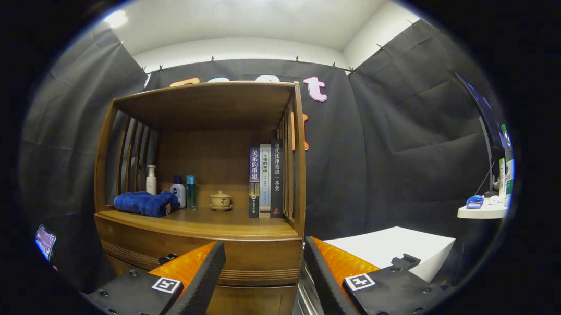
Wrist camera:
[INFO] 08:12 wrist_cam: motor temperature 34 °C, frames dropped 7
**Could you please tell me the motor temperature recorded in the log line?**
34 °C

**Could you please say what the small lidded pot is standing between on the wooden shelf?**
The small lidded pot stands between the bottles on its left and the upright books on its right.

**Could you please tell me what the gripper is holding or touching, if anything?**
The gripper does not appear to be holding or touching anything.

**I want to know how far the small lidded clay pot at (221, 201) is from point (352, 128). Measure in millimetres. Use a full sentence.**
Going straight from the small lidded clay pot at (221, 201) to point (352, 128) covers 1062 mm.

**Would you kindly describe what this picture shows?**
A wide-angle view shows a wooden cabinet with a blue towel, bottles, a small lidded pot and books on its shelf, in front of dark curtains, with two gripper fingers in the foreground.

